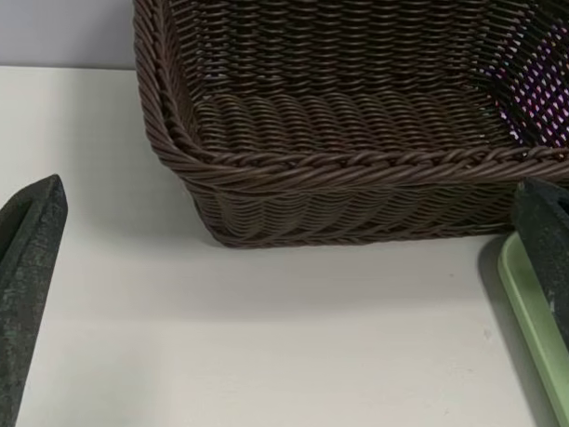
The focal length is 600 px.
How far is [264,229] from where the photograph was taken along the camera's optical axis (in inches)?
13.28

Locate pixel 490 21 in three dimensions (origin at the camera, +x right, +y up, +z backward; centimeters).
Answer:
(14.9, 13.9, -44.7)

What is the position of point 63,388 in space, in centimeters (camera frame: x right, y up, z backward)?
(-10.9, -8.6, -28.8)

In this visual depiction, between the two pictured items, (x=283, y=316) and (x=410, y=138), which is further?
(x=410, y=138)

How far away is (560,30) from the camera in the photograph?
0.419m

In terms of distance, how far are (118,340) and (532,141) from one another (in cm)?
31.1

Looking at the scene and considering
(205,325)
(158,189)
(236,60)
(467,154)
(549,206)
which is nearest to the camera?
(549,206)

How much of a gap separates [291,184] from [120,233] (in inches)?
5.35

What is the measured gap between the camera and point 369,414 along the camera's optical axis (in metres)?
0.303

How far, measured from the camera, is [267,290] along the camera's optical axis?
34.2 cm

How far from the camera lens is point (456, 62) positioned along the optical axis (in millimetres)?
465

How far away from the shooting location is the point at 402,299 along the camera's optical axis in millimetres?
351

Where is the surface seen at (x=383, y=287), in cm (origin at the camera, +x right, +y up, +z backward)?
(5.6, -4.3, -35.4)

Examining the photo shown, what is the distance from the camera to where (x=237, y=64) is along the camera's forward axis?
42.5cm

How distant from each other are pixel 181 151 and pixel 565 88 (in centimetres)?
28.1

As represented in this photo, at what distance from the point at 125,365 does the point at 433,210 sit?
18.8 centimetres

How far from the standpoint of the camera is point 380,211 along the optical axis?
336 mm

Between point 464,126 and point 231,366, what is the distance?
0.831 feet

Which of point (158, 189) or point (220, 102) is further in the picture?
point (220, 102)

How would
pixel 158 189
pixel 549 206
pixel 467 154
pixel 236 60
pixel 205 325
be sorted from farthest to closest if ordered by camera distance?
pixel 236 60
pixel 158 189
pixel 205 325
pixel 467 154
pixel 549 206

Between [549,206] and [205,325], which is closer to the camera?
[549,206]

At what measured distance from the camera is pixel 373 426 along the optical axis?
0.982ft

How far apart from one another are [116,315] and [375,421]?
5.67 inches
